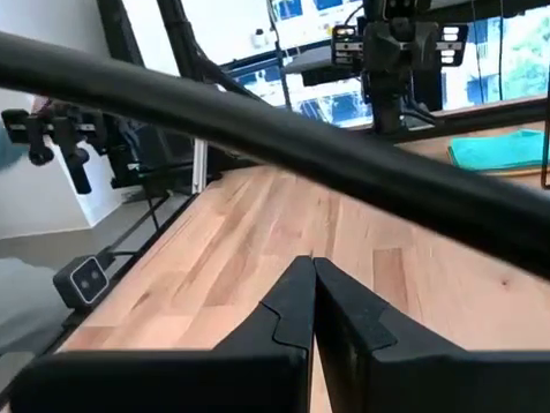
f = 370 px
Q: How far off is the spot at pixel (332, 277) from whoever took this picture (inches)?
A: About 3.5 inches.
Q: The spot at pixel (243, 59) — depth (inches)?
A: About 125.3 inches.
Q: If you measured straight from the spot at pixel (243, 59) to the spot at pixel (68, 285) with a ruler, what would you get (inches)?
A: About 121.2 inches.
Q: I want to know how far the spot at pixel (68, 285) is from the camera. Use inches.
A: About 16.1 inches.
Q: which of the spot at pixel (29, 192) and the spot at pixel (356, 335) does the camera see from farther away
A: The spot at pixel (29, 192).
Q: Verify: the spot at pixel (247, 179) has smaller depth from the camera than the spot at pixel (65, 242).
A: Yes.
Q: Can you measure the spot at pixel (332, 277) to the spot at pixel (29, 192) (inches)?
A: About 128.1 inches.
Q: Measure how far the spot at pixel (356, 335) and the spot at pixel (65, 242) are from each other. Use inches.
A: About 120.4 inches.
